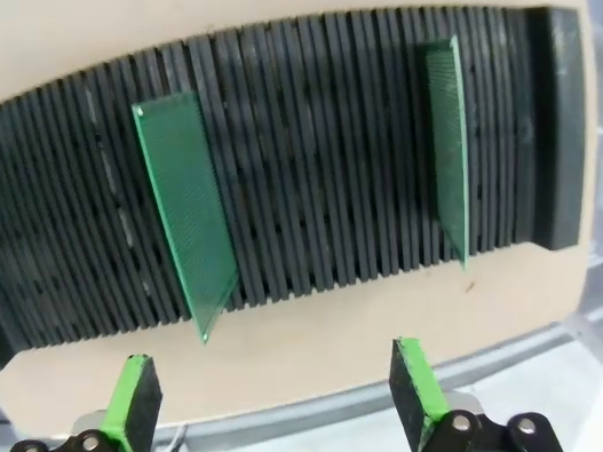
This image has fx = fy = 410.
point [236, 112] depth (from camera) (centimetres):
23.3
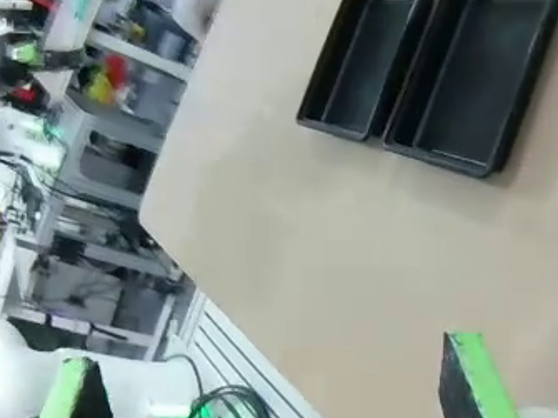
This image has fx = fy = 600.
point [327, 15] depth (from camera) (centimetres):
76.0
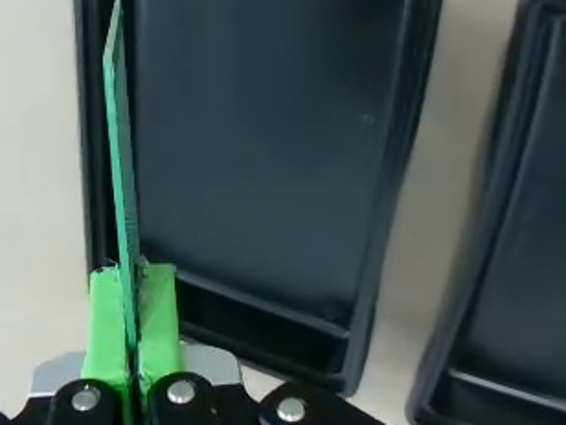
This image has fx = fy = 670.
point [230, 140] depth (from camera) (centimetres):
28.2
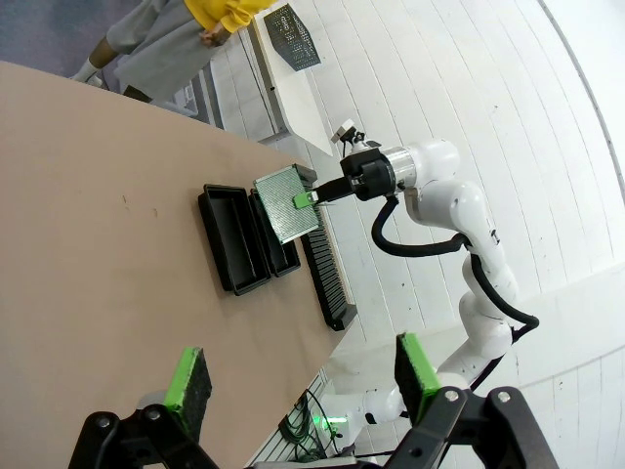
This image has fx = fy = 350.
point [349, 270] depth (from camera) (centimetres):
217.1
